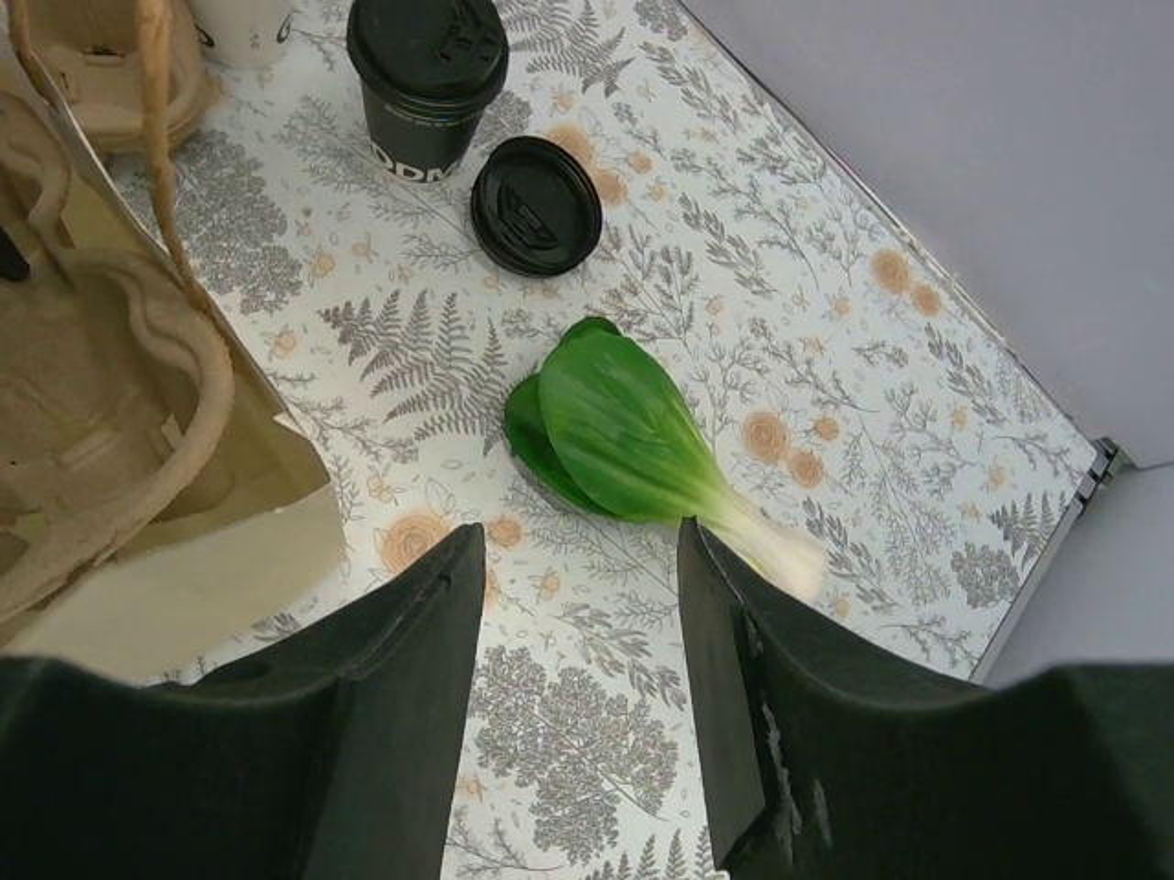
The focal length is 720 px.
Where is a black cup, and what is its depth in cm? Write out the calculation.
Location: (430, 59)
Endpoints: (364, 90), (499, 90)
Size in pixels = 499 − 364 = 135 px
True size ≈ 7.5 cm
Distance = focal length × true size / size in pixels = 720 × 7.5 / 135 = 40.0 cm
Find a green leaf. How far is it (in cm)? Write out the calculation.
Location: (626, 439)
Endpoints: (576, 340), (668, 524)
Size in pixels = √((668 − 576)² + (524 − 340)²) = 206 px
True size ≈ 12.7 cm
Distance = focal length × true size / size in pixels = 720 × 12.7 / 206 = 44.4 cm
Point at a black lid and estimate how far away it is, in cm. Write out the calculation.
Location: (536, 200)
Endpoints: (486, 161), (585, 260)
Size in pixels = √((585 − 486)² + (260 − 161)²) = 140 px
True size ≈ 9.1 cm
Distance = focal length × true size / size in pixels = 720 × 9.1 / 140 = 46.8 cm
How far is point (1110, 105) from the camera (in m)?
0.477
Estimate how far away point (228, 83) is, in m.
0.475
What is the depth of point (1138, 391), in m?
0.604
